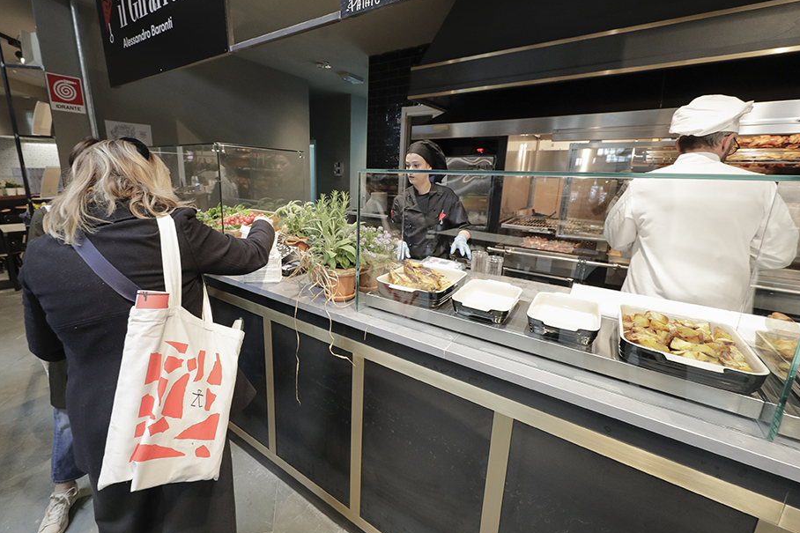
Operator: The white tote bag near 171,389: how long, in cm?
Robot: 69 cm
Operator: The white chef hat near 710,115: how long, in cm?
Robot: 30 cm
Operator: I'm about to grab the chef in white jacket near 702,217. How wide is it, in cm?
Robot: 62 cm
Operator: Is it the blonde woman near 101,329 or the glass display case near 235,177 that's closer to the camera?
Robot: The blonde woman
